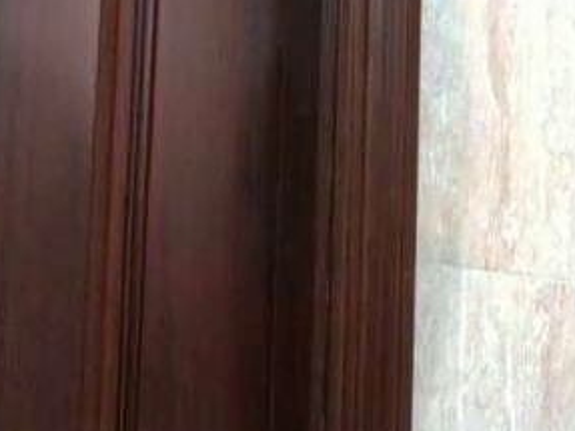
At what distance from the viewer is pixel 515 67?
57.0cm

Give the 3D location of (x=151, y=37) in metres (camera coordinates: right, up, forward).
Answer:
(-0.116, 0.113, 0.580)

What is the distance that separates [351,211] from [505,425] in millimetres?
185

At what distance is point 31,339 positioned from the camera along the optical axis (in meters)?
0.52

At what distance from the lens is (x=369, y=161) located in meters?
0.50

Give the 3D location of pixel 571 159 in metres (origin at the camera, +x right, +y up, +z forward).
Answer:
(0.244, 0.034, 0.575)

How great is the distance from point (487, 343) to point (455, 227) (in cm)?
7.5

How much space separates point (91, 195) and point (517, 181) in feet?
1.16

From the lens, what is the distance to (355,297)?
1.591 feet

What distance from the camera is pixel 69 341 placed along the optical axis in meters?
0.53

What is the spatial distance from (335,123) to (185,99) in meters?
0.15

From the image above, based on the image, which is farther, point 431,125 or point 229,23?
point 229,23

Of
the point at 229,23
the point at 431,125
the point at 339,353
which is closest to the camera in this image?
the point at 339,353

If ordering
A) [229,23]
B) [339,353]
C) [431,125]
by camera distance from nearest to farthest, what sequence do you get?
[339,353], [431,125], [229,23]

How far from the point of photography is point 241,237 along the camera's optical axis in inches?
22.88

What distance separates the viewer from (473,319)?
52.7 cm

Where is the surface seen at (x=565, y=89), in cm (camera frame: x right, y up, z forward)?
(24.0, 7.9, 58.2)

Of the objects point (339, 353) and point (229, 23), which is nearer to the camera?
point (339, 353)

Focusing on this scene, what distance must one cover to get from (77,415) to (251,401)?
14.7 cm

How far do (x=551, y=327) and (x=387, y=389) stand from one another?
166 mm

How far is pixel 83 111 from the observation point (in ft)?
1.82

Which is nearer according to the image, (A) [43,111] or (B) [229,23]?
(A) [43,111]

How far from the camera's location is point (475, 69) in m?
0.56
